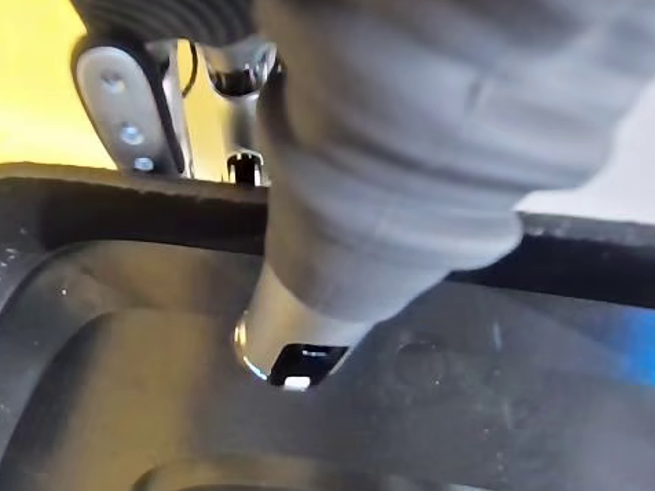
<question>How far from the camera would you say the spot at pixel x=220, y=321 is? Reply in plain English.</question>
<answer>It's roughly 3.4 inches from the lens.</answer>
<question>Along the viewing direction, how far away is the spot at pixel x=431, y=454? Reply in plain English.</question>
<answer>About 3.0 inches from the camera.</answer>
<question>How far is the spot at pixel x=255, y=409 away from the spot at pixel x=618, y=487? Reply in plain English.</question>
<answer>About 2.8 inches.</answer>
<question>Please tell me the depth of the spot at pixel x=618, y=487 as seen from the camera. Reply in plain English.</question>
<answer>The camera is 3.1 inches from the spot at pixel x=618, y=487.</answer>
